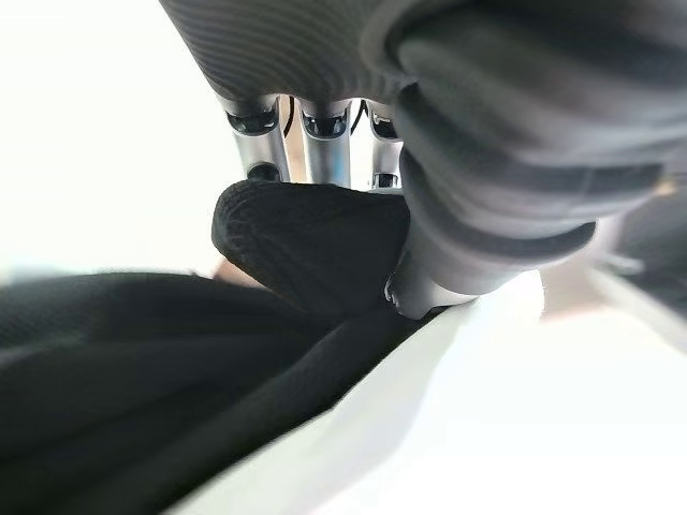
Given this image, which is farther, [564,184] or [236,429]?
[236,429]

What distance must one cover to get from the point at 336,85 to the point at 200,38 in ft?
0.093

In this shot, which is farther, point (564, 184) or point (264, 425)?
point (264, 425)

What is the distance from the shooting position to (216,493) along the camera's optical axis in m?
0.079

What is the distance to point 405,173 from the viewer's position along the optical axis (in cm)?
7.3

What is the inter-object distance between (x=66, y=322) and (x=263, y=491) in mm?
91

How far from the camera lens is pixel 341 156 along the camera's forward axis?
0.426 ft

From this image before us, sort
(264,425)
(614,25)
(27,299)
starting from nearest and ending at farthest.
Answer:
(614,25) → (264,425) → (27,299)

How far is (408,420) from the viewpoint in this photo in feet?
0.268

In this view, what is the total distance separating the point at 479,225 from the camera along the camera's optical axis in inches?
2.50

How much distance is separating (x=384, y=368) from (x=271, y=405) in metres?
0.032

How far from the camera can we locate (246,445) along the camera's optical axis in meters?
0.088

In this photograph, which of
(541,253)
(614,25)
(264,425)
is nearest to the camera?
(614,25)

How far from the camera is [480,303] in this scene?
9.4 centimetres

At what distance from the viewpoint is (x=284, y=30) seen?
2.36 inches

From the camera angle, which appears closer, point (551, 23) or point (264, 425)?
point (551, 23)

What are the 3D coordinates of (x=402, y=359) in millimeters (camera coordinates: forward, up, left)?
(90, -23, -12)

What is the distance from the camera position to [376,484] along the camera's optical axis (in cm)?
7.9

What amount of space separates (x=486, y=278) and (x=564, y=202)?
0.028 metres

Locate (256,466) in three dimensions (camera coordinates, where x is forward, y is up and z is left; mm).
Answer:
(83, -47, 25)

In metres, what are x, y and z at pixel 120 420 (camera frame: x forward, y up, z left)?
(0.094, -0.041, 0.067)

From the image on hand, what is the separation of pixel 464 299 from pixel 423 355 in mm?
20

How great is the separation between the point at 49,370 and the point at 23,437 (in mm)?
18
